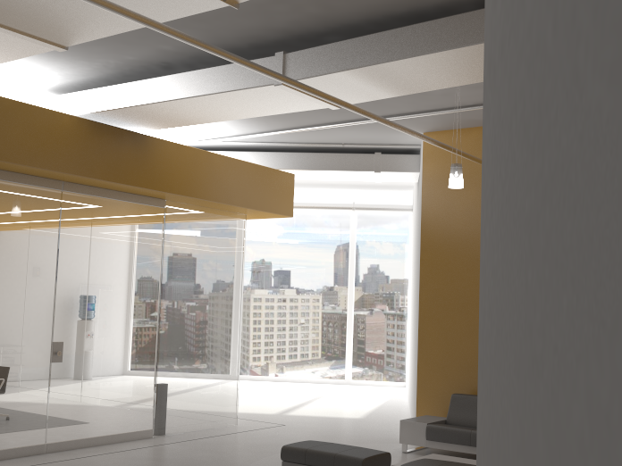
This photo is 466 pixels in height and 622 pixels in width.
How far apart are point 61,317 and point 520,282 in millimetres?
8224

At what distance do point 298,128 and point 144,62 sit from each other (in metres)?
3.32

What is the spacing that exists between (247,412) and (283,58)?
303 inches

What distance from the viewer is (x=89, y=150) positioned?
949 cm

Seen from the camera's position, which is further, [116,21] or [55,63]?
[55,63]

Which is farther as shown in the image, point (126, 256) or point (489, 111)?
point (126, 256)

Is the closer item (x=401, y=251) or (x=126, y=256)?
(x=126, y=256)

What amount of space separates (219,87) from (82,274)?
329cm

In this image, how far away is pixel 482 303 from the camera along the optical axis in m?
3.41

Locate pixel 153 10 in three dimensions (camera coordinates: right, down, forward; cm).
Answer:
(-123, -174, 622)

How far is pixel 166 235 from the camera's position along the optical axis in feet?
36.5

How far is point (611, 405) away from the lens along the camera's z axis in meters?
1.37

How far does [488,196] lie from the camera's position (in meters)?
3.30

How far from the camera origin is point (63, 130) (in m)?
9.19

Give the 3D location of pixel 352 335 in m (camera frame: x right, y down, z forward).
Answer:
(1.03, 2.53, 19.58)

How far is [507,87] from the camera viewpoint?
283 cm

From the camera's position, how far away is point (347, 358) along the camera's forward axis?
19502 mm

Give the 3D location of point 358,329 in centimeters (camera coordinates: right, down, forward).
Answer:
(119, 240, 1958)

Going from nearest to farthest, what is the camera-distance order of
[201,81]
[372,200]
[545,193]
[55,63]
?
[545,193] < [201,81] < [55,63] < [372,200]

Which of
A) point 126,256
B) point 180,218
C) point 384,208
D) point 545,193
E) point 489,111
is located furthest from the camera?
point 384,208

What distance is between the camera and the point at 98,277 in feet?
33.4

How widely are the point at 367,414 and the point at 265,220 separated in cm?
737

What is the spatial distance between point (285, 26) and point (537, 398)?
6.06m
